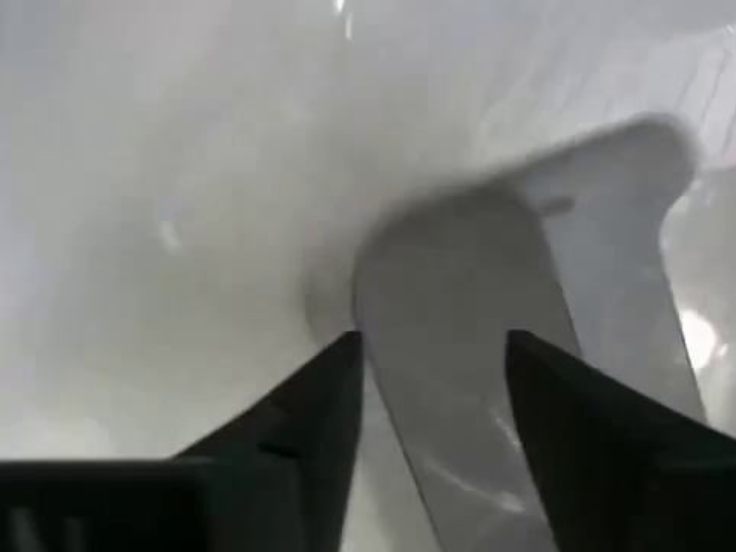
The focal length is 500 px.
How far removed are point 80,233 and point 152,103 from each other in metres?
0.052

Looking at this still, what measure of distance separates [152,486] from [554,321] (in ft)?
0.754

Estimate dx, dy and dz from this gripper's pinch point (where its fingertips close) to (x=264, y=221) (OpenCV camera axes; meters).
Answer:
(-0.057, -0.039, 0.084)

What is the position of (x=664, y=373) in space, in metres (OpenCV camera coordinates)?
(0.164, 0.054, 0.262)

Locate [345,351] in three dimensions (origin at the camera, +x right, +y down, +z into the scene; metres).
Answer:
(-0.004, 0.014, 0.091)

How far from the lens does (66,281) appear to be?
16.9 cm

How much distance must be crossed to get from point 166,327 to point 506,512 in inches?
6.72

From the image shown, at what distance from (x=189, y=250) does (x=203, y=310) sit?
0.072 feet

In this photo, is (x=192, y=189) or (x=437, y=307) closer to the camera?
(x=192, y=189)

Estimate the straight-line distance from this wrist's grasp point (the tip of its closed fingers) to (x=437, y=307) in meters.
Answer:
0.110

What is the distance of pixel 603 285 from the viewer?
248 mm

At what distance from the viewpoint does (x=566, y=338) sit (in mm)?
241

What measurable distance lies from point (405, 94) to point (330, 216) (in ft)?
0.213

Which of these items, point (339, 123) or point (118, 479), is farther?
point (339, 123)

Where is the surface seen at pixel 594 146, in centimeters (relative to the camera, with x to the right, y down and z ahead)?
(11.8, -6.8, 25.1)

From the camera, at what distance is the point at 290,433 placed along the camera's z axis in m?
0.063

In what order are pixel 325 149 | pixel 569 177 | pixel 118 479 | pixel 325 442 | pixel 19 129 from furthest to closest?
1. pixel 569 177
2. pixel 325 149
3. pixel 19 129
4. pixel 325 442
5. pixel 118 479

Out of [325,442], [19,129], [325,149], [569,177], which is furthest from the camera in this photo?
[569,177]

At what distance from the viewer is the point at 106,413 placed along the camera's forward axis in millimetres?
171

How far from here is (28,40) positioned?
0.553 feet

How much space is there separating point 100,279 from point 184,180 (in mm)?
44

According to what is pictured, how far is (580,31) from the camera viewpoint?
25.2cm

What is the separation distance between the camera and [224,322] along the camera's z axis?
0.609ft

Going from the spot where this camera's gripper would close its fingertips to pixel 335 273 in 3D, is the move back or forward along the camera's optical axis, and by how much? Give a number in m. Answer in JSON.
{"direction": "forward", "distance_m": 0.093}

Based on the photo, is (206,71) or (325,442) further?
(206,71)

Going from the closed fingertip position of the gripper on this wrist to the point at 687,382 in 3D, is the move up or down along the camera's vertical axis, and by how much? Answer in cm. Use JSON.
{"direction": "down", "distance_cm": 4.2}

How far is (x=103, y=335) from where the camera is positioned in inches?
6.77
